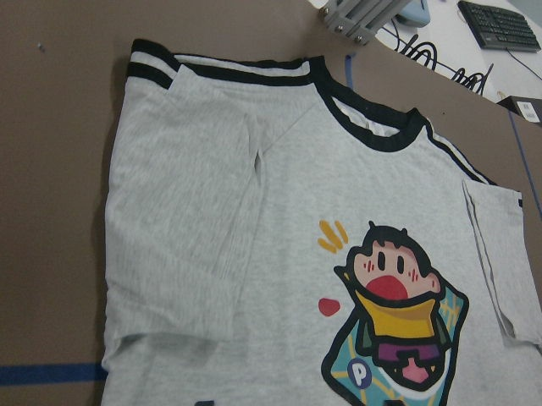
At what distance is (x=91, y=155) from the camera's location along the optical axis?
269 mm

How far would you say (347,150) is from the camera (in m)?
0.42

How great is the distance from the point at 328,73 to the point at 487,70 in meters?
0.78

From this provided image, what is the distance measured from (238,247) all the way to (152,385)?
11.1 cm

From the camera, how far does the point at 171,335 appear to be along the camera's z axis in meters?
0.26

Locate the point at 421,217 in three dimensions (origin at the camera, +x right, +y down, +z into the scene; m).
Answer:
(0.170, 0.014, 0.448)

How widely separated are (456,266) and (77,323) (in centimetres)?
39.4

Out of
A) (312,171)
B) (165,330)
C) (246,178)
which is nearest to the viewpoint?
(165,330)

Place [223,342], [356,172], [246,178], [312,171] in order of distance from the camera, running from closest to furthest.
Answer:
[223,342]
[246,178]
[312,171]
[356,172]

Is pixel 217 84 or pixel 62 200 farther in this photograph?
pixel 217 84

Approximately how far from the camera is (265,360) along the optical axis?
0.932 ft

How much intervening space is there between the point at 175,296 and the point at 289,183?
148 mm

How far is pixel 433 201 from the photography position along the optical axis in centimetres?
47.1

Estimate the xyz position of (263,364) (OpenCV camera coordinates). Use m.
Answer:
(-0.006, 0.114, 0.283)

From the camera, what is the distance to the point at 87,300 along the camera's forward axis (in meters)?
0.24

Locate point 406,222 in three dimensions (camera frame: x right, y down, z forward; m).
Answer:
(0.146, 0.019, 0.428)

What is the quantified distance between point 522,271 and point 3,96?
598 mm

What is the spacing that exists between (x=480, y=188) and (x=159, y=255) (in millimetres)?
455

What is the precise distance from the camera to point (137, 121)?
0.969 feet

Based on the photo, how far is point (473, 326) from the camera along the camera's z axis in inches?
16.92

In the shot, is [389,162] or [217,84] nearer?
[217,84]

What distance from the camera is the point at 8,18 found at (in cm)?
27.0

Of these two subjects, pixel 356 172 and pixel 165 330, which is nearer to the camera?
pixel 165 330
